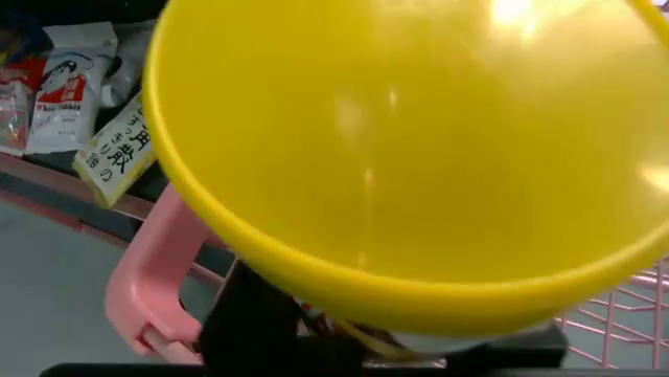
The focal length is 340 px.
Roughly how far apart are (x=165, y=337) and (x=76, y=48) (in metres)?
0.622

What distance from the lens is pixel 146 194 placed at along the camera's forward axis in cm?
44.4

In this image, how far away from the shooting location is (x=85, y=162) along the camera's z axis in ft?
1.527

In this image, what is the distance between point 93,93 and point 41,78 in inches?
5.01

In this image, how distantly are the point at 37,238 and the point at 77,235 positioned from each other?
16.8cm

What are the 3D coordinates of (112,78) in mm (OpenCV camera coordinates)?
(-341, -174, 533)

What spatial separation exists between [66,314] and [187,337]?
3.820 ft

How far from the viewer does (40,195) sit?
42.78 inches

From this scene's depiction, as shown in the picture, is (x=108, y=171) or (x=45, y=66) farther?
(x=45, y=66)

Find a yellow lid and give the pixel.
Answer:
[419, 136]

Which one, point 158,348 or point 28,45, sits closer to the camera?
point 158,348

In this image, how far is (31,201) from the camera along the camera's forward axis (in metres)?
1.083

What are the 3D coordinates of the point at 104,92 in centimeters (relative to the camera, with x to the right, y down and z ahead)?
(-34.4, -14.7, 51.7)

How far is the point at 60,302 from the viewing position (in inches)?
40.08

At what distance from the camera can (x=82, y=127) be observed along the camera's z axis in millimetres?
504

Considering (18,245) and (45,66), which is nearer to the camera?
(45,66)

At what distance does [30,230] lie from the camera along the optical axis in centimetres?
114.9

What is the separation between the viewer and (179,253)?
147mm
